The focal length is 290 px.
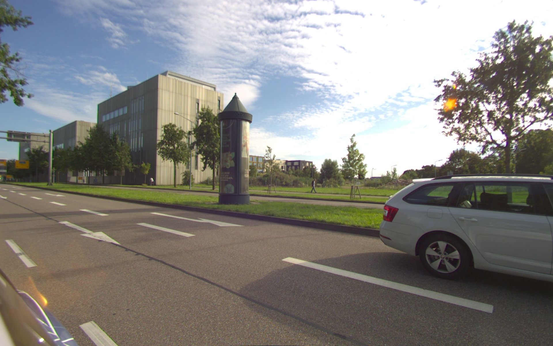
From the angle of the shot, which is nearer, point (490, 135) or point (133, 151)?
point (490, 135)

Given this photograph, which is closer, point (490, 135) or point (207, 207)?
point (207, 207)

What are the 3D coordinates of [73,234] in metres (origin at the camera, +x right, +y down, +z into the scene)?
(-5.14, 1.57, 7.43)

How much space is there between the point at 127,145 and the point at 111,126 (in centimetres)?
2694

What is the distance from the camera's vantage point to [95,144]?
59.8 meters

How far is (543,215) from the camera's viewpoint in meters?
3.46

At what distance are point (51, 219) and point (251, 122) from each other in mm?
9010

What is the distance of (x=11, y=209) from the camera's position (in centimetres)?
1378

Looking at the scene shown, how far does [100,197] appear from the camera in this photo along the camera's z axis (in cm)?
2005

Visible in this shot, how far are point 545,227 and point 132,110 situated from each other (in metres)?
79.3

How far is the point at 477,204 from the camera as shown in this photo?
13.9ft

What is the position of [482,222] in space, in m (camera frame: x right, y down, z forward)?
(2.77, 0.65, 3.79)

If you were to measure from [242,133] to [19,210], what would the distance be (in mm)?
10698

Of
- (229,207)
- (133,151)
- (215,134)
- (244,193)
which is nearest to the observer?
(229,207)

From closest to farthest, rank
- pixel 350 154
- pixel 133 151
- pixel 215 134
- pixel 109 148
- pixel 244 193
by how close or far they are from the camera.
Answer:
pixel 244 193 → pixel 350 154 → pixel 215 134 → pixel 109 148 → pixel 133 151

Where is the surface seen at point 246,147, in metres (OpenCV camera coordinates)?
(-1.27, -1.17, 13.96)

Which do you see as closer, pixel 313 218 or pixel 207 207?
pixel 313 218

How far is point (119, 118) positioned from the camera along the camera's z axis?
76.1 metres

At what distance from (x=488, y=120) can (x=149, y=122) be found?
62.0 m

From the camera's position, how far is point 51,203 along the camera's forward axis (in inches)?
643

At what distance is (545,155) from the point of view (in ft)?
218

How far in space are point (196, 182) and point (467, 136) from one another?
5812cm

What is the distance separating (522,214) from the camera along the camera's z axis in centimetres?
359
